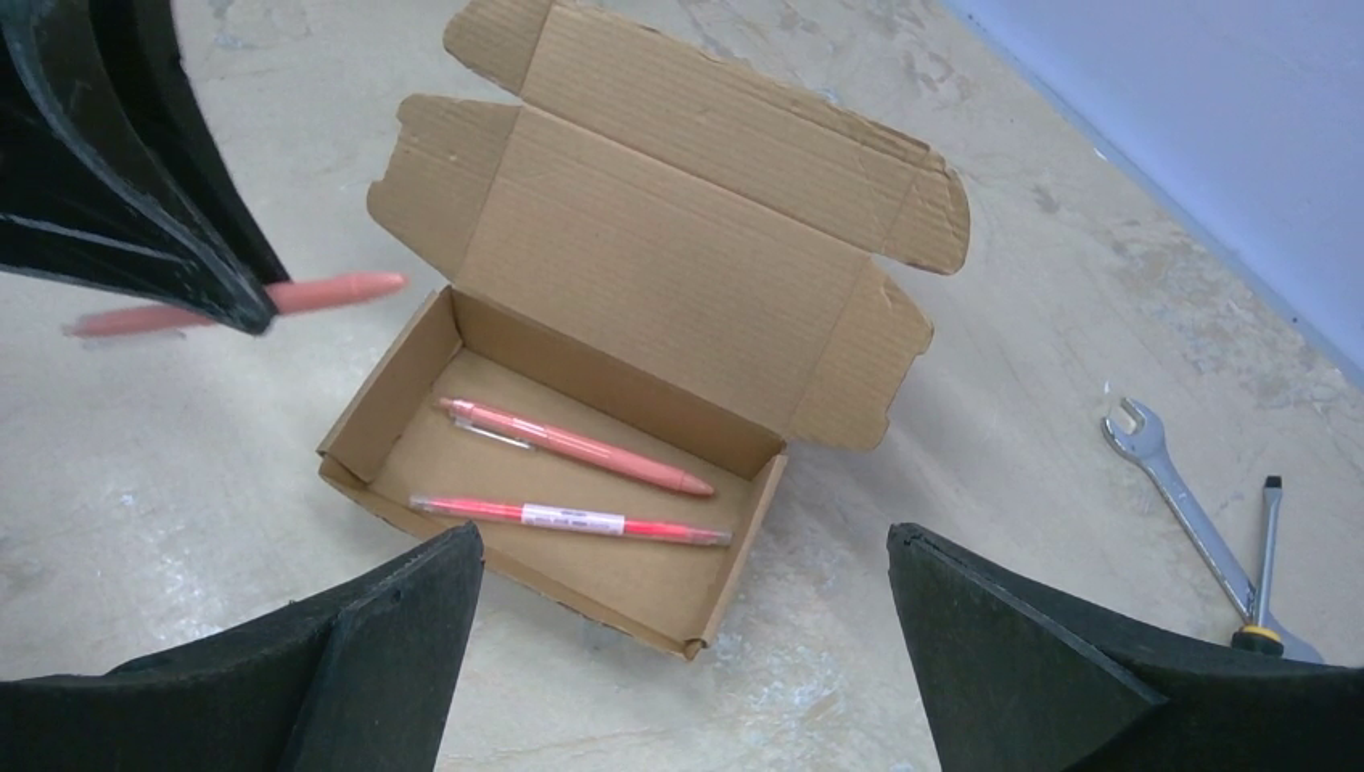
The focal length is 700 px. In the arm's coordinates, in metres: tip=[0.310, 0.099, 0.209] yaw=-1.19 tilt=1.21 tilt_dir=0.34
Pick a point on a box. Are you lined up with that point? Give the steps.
Box: pixel (645, 213)
Going straight down, the gripper lands at: (634, 667)
Gap right in the picture ≈ -0.006 m
Gap up in the picture ≈ 0.180 m
Picture right, in the arm's axes = (cos(yaw), sin(yaw)) = (cos(-1.19), sin(-1.19)) = (0.372, -0.928)
Picture up, in the arm's axes = (-sin(yaw), cos(yaw)) = (0.928, 0.372)
Move = gap right · picture right + gap up · picture up = -0.006 · (0.372, -0.928) + 0.180 · (0.928, 0.372) = (0.165, 0.073) m
New position = tip + move = (0.310, 0.099) + (0.165, 0.073) = (0.475, 0.172) m
Distance to move = √(0.165² + 0.073²) = 0.180 m
Lined up (within 0.02 m)? 0.180 ≥ 0.02, so no
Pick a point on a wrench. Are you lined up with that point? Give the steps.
Wrench: pixel (1139, 446)
Going straight down, the gripper lands at: (634, 667)
Gap right in the picture ≈ 0.281 m
Gap up in the picture ≈ 0.116 m
Picture right, in the arm's axes = (cos(yaw), sin(yaw)) = (cos(-1.19), sin(-1.19)) = (0.372, -0.928)
Picture up, in the arm's axes = (-sin(yaw), cos(yaw)) = (0.928, 0.372)
Move = gap right · picture right + gap up · picture up = 0.281 · (0.372, -0.928) + 0.116 · (0.928, 0.372) = (0.212, -0.218) m
New position = tip + move = (0.310, 0.099) + (0.212, -0.218) = (0.522, -0.119) m
Distance to move = √(0.212² + (-0.218)²) = 0.304 m
Lined up (within 0.02 m)? 0.304 ≥ 0.02, so no
